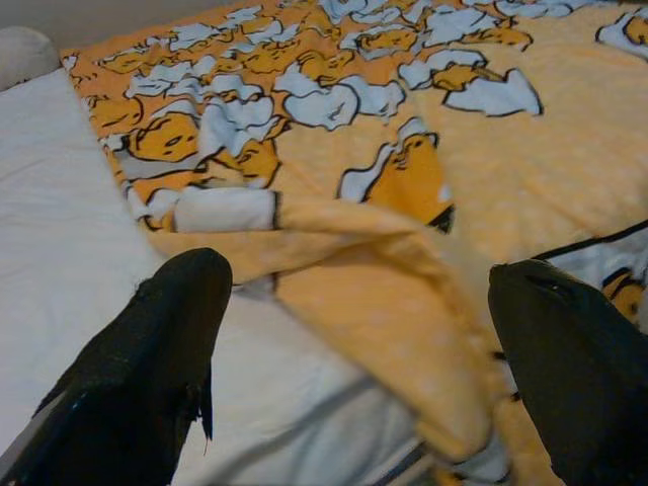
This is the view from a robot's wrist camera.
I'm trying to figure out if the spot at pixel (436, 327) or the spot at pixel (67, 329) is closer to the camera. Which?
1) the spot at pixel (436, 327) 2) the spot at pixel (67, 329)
1
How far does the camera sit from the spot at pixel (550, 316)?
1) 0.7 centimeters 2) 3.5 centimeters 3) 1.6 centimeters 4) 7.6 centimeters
4
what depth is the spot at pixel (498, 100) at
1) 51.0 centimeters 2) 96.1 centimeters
1
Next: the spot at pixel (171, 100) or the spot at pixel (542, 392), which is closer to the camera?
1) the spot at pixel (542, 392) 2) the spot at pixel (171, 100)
1
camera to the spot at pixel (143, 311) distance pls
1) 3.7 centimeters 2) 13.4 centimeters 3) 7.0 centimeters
3
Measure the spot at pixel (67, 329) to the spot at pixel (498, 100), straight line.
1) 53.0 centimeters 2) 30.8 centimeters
1
